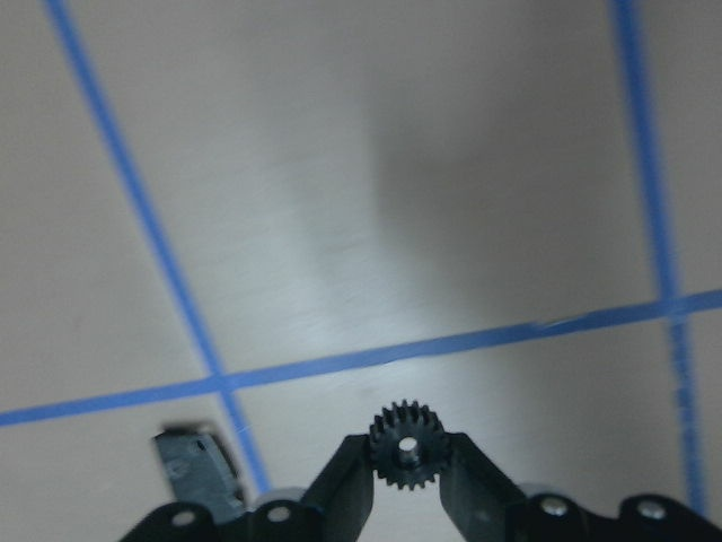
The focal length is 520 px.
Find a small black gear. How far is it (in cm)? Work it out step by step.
Location: (410, 440)
Endpoints: (373, 462), (442, 427)
Span in the image = sqrt((442 - 373)^2 + (462 - 427)^2) = 77 px
Actual span: about 2.2 cm
Depth = focal length * actual span / span in the image = 520 * 2.2 / 77 = 14.9 cm
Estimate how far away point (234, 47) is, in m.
0.23
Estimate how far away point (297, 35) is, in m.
0.23
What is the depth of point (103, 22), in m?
0.24
